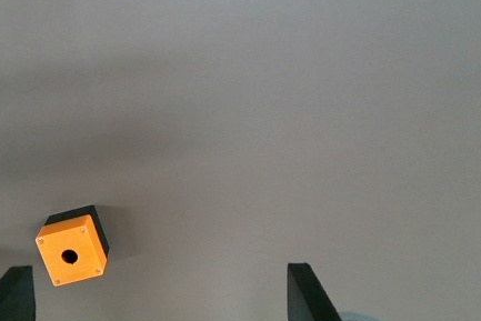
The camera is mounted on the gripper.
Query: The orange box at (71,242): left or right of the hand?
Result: left
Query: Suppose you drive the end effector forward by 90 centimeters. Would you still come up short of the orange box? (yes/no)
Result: no
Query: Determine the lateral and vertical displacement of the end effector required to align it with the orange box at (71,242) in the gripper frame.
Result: left by 14.3 centimeters, down by 15.9 centimeters
